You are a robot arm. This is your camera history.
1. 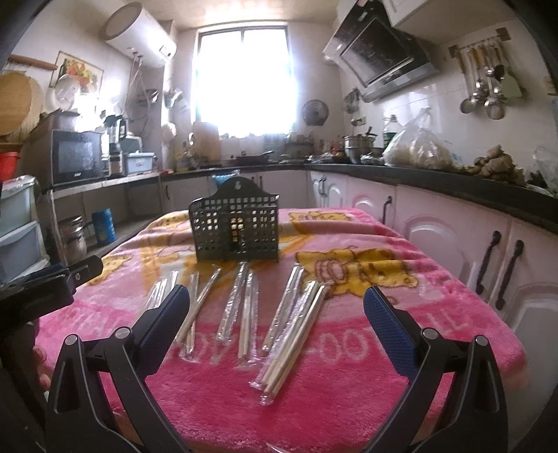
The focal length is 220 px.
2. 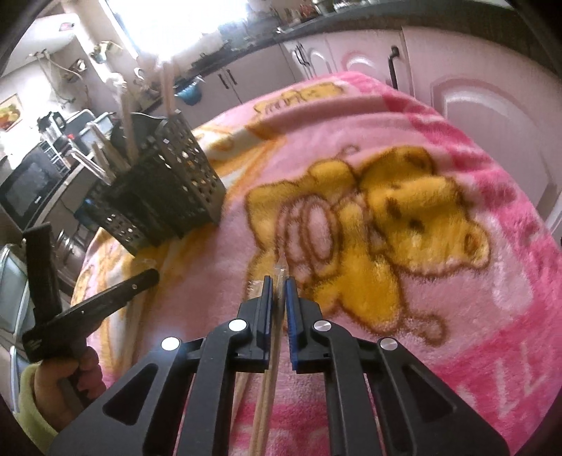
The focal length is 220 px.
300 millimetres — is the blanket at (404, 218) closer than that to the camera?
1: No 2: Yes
2

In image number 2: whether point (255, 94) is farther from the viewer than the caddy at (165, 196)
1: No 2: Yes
2

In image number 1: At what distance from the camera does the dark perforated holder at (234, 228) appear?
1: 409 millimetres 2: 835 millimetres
1

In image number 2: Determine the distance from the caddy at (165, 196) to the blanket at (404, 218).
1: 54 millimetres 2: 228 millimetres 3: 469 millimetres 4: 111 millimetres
2

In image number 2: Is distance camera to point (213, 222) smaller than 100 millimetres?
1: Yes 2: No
2

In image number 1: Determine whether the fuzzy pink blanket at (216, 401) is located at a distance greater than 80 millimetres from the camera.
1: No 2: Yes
2

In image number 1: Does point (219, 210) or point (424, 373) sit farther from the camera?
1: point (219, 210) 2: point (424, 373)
1

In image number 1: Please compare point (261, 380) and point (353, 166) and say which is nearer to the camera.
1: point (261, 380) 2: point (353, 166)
1

